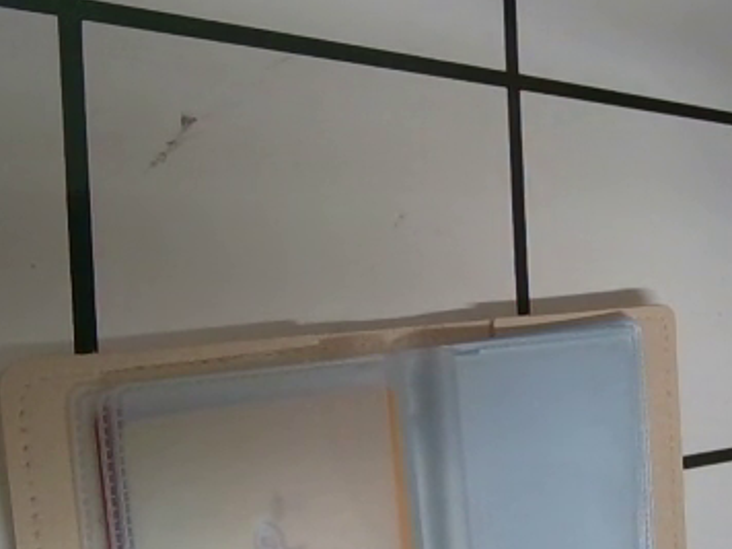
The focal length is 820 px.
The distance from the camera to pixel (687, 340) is 221 millimeters.
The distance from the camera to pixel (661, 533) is 204 millimeters.
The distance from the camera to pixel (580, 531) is 188 millimeters.
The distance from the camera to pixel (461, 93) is 193 millimeters.
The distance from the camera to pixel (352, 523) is 163 millimeters.
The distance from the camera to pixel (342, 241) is 175 millimeters.
